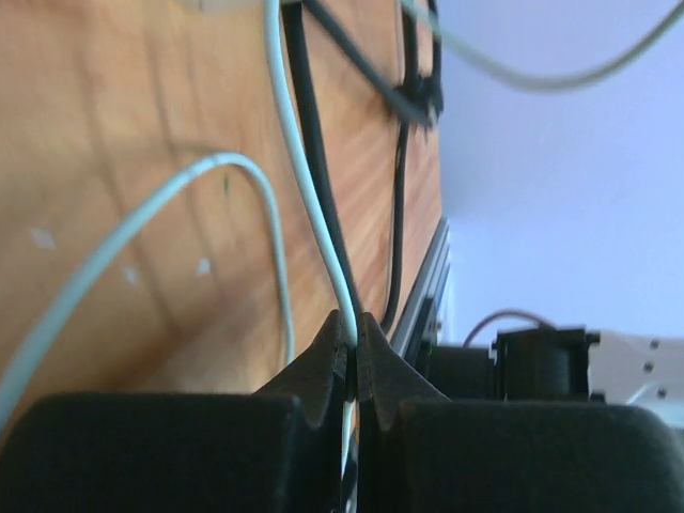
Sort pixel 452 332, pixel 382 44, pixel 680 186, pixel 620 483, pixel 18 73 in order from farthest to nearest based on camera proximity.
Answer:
pixel 452 332
pixel 680 186
pixel 382 44
pixel 18 73
pixel 620 483

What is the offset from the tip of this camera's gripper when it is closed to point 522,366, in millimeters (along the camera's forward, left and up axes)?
(208, -138, -66)

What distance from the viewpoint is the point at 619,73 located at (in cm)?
54.5

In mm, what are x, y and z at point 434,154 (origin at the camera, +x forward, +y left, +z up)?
(529, -107, 117)

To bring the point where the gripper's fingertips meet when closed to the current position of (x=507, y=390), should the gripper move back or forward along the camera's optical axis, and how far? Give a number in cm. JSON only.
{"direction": "forward", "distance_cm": 20.8}

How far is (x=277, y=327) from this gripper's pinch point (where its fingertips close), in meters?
0.032

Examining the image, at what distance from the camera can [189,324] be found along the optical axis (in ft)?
0.392

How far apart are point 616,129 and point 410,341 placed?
1.340 ft

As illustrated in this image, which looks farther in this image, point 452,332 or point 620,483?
point 452,332

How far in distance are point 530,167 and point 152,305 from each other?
1.987 ft

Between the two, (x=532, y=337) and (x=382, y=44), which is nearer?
(x=382, y=44)

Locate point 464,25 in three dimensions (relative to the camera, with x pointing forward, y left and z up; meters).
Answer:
(0.574, -0.154, 0.291)

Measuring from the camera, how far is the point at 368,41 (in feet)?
0.875

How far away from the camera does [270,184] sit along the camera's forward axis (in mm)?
160

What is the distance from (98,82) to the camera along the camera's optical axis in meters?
0.092

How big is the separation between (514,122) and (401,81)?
0.312 m

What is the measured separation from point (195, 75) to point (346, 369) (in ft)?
0.274

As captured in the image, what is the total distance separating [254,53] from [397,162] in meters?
0.204

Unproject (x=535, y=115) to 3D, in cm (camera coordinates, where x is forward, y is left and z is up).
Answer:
(59.1, -25.2, 18.2)

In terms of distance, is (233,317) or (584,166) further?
(584,166)

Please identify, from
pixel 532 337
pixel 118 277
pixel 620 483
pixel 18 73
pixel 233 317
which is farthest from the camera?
pixel 532 337

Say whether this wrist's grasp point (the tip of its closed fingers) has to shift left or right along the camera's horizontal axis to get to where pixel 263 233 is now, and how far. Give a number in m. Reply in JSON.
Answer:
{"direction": "left", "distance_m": 0.030}

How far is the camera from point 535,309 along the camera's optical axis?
69.3cm

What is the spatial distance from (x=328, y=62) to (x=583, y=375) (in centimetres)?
28.2

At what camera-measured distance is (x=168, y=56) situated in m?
0.110

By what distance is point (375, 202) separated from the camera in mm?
291

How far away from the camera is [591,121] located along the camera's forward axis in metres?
0.574
